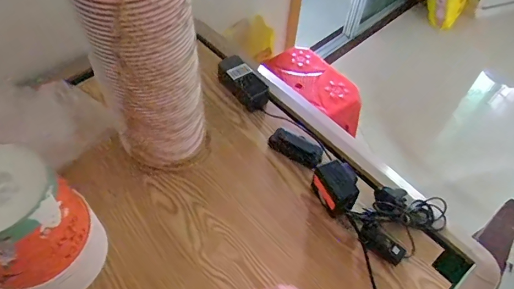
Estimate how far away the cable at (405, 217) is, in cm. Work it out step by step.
Opposite edges: (372, 251), (439, 197)
Real span ~ 15.3 cm
Span in pixels = sqrt((439 - 372)**2 + (251 - 197)**2) = 86 px
Focal length ~ 390 px
Distance = focal length * real span / span in pixels = 390 * 15.3 / 86 = 69.4 cm
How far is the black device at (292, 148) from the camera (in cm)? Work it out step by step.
Opposite edges: (272, 134), (321, 161)
Real span ~ 11.3 cm
Span in pixels = sqrt((321 - 272)**2 + (161 - 134)**2) = 56 px
Distance = focal length * real span / span in pixels = 390 * 11.3 / 56 = 78.7 cm
